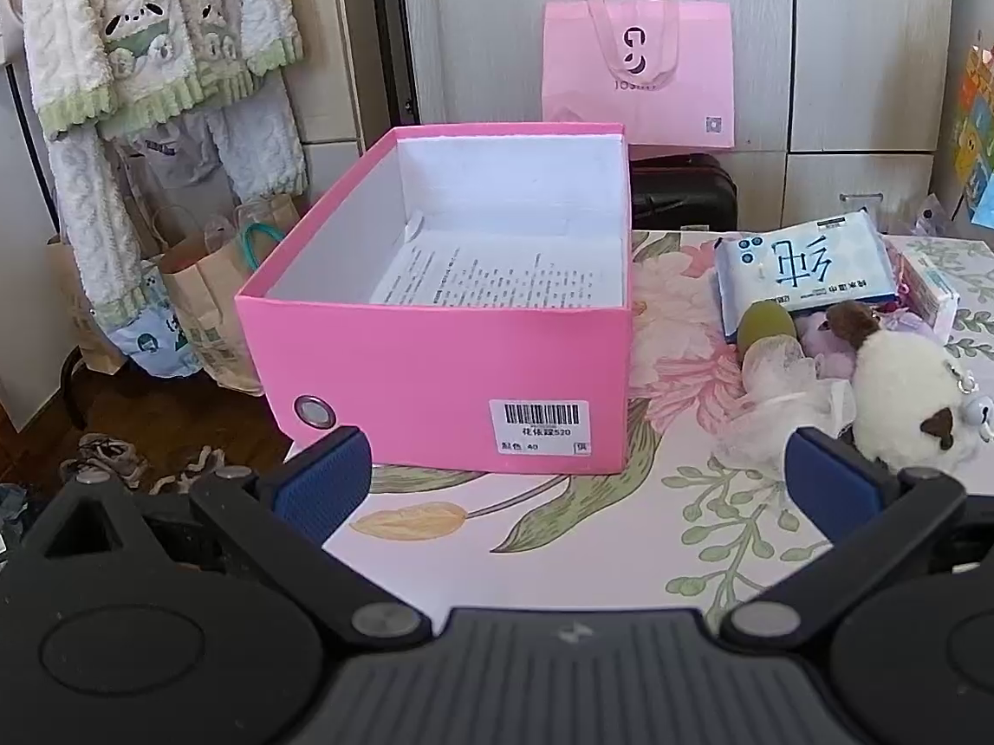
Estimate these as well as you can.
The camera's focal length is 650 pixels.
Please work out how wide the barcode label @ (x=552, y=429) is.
0.048 m

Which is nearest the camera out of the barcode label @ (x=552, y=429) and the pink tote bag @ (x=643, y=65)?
The barcode label

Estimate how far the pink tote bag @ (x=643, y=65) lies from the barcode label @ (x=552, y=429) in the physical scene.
0.817 m

